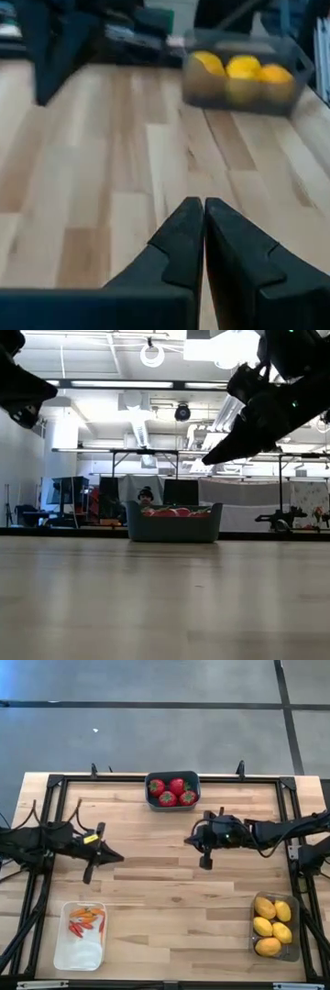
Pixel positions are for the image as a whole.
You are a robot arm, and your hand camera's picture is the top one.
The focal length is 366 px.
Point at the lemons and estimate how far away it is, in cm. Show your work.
Position in the image: (241, 66)
Opposite edges: (226, 67), (260, 67)
Apparent span = 260 − 226 = 34 px
Real span ≈ 5.7 cm
Distance from the camera = focal length × real span / apparent span = 366 × 5.7 / 34 = 61.4 cm
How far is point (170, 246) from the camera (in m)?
0.07
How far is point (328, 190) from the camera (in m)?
0.43
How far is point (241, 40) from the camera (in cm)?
64.2
